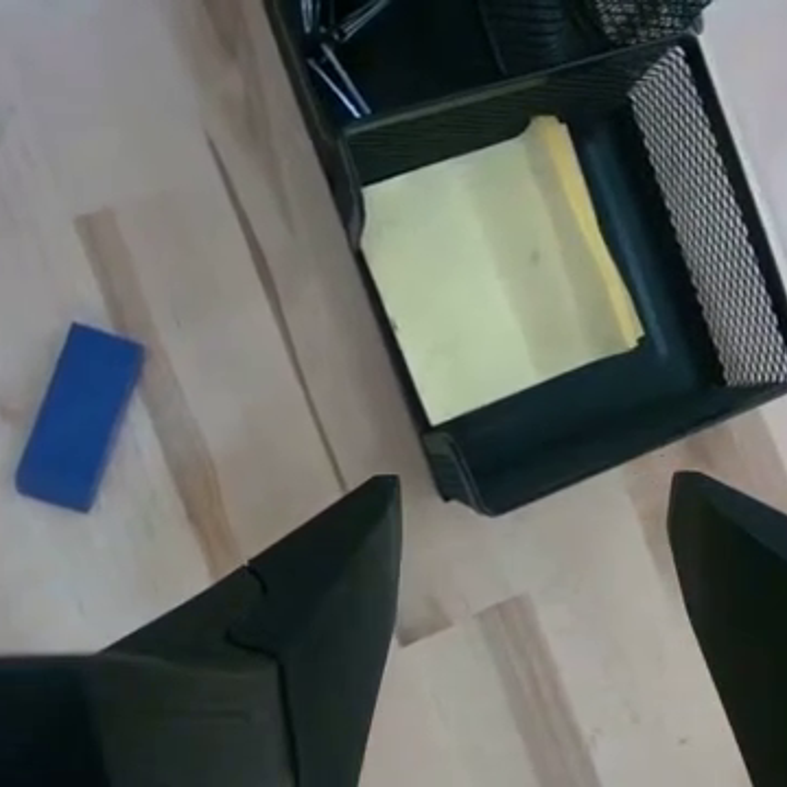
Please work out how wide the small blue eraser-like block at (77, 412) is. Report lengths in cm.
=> 2.1 cm
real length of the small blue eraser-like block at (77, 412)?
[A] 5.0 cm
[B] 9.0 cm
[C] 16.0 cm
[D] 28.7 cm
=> [A]
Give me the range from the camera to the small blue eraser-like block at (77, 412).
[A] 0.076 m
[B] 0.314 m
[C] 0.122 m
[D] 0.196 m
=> [D]
